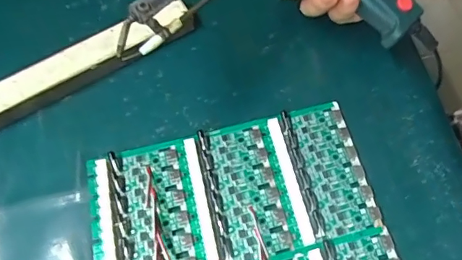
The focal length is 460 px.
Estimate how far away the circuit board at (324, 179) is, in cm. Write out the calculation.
Edge pixels: (310, 107), (352, 234)
True size: about 9.6 cm
Size in the image = sqrt((352 - 310)^2 + (234 - 107)^2) = 134 px
Distance = focal length * true size / size in the image = 460 * 9.6 / 134 = 33.0 cm
